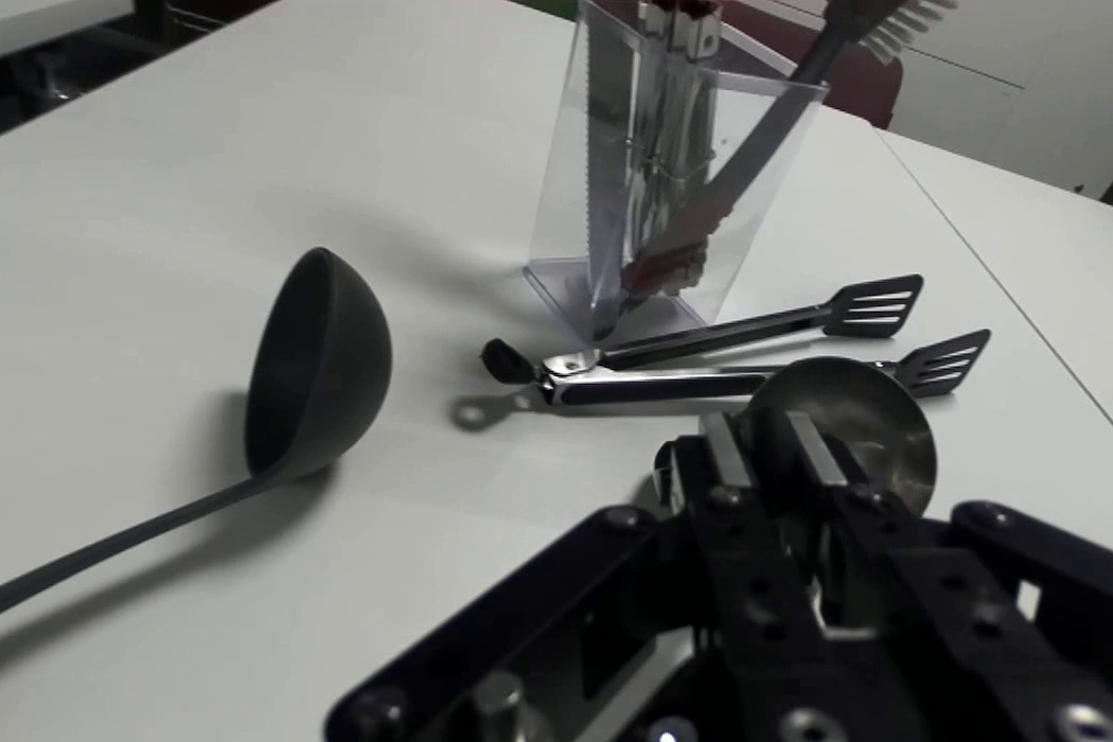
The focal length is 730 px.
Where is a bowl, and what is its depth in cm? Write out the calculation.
Location: (885, 424)
Endpoints: (776, 373), (936, 464)
Size in pixels = sqrt((936 - 776)**2 + (464 - 373)**2) = 184 px
Real size ~ 7.9 cm
Distance = focal length * real size / size in pixels = 730 * 7.9 / 184 = 31.3 cm
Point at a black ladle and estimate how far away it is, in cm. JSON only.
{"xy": [322, 361], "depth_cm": 23.1}
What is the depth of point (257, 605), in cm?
23.9
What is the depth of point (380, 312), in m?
0.270
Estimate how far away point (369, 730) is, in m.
0.079
